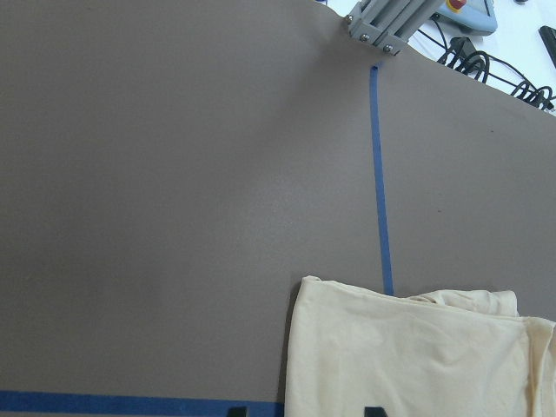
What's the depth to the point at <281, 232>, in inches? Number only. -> 12.6
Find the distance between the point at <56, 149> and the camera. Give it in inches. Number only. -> 10.6
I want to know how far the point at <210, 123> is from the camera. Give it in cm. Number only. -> 33.0
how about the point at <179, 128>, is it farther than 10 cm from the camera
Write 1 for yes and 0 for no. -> 1
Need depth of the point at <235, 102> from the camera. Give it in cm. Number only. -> 35.0
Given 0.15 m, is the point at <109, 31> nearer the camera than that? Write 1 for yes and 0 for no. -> 0
